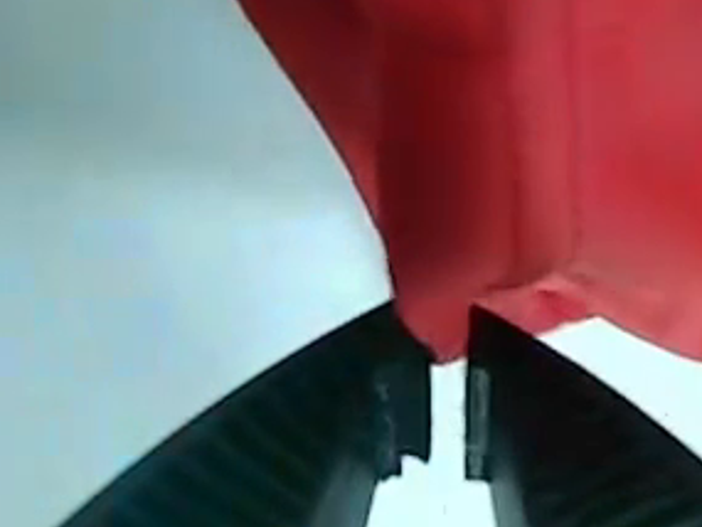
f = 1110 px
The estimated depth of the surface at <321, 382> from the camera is 12.0 cm.
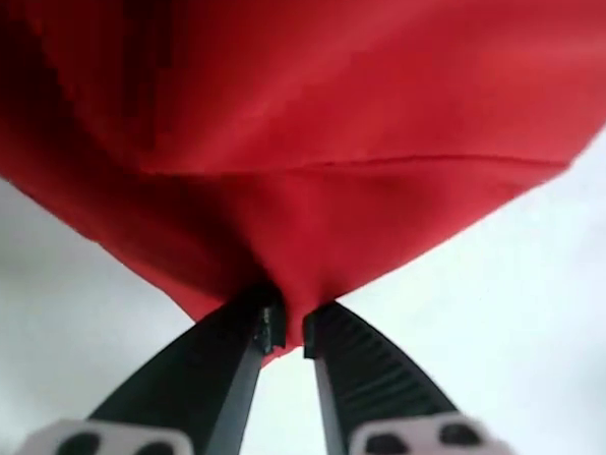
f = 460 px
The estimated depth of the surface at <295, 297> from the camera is 12.3 cm.
